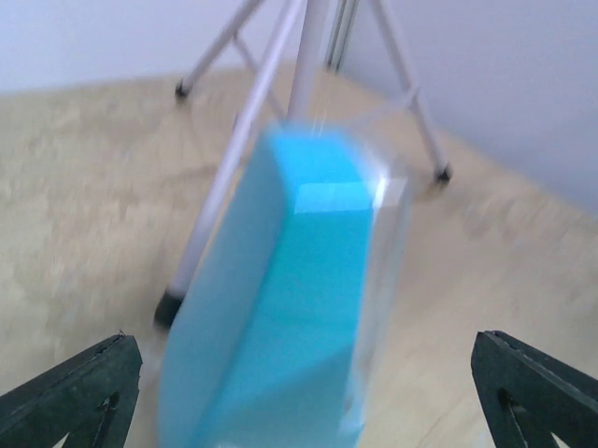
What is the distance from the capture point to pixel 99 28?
0.48 meters

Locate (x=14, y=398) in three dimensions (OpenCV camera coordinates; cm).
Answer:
(-4.9, 3.0, 6.2)

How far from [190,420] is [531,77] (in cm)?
66.8

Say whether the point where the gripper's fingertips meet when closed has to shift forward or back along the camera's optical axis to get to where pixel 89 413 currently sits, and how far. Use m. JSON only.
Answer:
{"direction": "back", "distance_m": 0.020}

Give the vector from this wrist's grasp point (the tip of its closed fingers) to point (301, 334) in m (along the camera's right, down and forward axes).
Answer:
(-0.001, 0.002, 0.025)

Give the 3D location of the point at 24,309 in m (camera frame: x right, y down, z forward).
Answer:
(-0.196, 0.060, 0.257)

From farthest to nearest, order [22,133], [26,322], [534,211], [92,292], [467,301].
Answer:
[534,211], [22,133], [467,301], [92,292], [26,322]

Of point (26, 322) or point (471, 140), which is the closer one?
point (26, 322)

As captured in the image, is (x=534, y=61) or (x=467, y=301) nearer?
(x=467, y=301)

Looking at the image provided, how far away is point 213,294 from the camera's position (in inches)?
5.64

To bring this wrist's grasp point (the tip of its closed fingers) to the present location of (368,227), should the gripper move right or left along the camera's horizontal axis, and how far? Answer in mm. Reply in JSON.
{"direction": "right", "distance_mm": 18}

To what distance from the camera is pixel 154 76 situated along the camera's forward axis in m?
0.57

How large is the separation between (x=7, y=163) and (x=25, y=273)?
15.4 centimetres

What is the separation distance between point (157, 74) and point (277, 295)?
1.903ft

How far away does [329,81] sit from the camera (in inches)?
27.62

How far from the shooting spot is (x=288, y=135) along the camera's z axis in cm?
11.2

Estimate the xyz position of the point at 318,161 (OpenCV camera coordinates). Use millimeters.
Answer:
(5, -18, 103)

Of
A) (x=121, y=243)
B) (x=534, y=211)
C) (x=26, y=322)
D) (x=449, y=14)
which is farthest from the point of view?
(x=449, y=14)

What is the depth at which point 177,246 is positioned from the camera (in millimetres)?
327

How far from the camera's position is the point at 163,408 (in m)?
0.18

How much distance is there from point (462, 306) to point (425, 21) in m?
0.55

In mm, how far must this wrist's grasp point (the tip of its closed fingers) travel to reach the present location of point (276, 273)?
23

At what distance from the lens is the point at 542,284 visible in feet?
1.26

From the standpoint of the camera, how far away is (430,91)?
0.69 meters

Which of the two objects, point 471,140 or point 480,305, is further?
point 471,140

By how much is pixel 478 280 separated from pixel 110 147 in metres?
0.43

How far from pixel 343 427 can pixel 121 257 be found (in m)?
0.23
